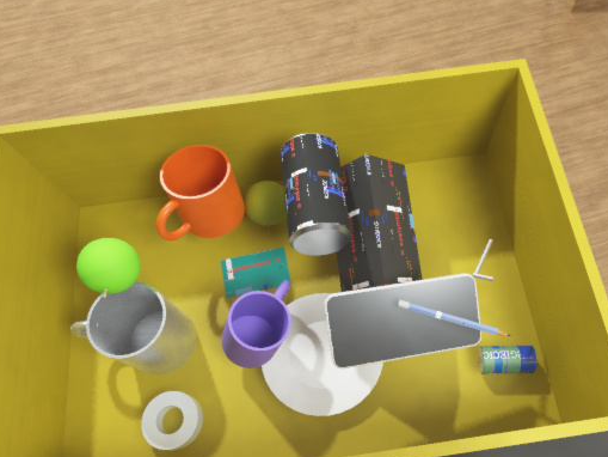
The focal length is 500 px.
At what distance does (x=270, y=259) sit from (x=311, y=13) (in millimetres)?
1513

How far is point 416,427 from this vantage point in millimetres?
554

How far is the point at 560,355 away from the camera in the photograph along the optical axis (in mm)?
519

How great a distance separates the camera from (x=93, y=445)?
59.2 centimetres

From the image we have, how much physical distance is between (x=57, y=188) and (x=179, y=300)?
216 mm

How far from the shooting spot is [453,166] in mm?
700

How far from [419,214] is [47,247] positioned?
0.47m

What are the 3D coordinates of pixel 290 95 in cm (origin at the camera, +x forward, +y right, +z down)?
(57.1, -1.3, -14.6)

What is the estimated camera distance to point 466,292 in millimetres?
494

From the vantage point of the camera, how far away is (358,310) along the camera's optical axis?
48.9 centimetres

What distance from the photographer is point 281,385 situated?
58.2 centimetres

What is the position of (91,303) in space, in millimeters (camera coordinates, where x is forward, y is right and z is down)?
(673, -273, 99)

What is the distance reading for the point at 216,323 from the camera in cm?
64.0
